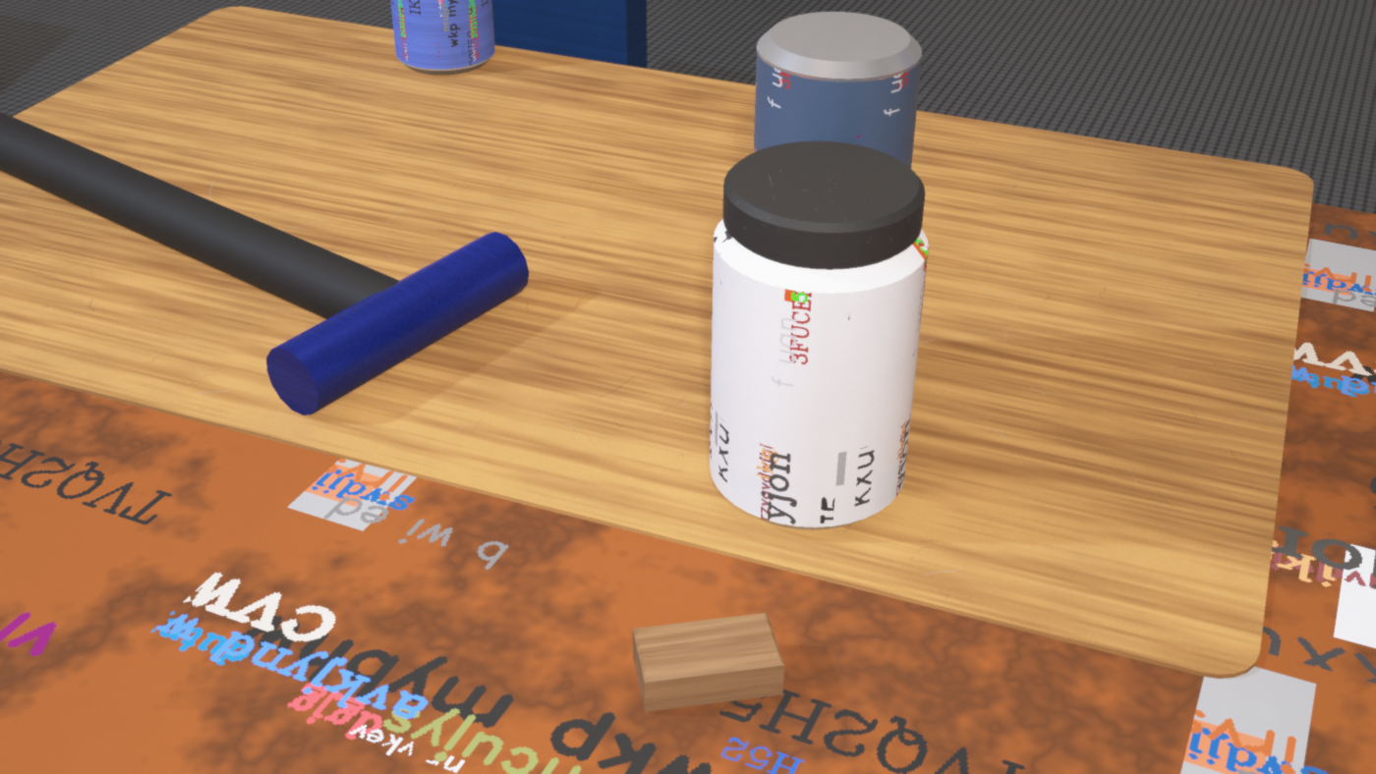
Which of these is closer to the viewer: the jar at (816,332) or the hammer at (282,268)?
jar
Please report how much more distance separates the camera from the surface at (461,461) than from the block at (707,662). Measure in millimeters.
98
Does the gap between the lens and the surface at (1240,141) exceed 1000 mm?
yep
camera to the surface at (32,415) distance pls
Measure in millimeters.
550
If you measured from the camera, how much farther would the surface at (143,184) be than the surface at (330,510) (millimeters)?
141
